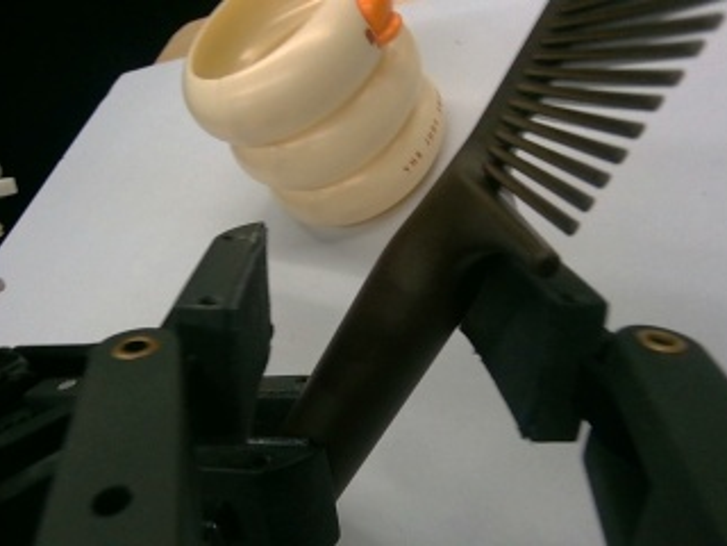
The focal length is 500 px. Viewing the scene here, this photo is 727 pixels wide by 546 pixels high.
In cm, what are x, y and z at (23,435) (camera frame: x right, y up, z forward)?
(-4.9, -2.3, 6.8)

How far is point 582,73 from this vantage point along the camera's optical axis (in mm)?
82

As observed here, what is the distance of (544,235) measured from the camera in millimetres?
210

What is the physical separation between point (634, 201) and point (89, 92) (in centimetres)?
98.5

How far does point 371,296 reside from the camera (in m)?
0.096

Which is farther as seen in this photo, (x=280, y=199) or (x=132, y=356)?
(x=280, y=199)

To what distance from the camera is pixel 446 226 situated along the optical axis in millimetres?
81

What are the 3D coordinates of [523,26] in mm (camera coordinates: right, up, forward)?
(89, 138, 281)

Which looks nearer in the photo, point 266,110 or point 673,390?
point 673,390

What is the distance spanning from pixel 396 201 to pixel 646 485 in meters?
0.192

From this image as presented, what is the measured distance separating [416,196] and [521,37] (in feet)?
0.367

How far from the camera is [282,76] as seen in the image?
0.605ft

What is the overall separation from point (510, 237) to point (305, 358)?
0.565 feet

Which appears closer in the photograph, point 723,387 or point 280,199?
point 723,387

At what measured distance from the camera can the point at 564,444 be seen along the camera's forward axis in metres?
0.167

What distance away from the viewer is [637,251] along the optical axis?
0.621ft

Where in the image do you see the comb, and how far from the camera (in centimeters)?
(487,214), 7.4 centimeters

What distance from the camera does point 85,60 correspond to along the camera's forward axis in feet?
2.888
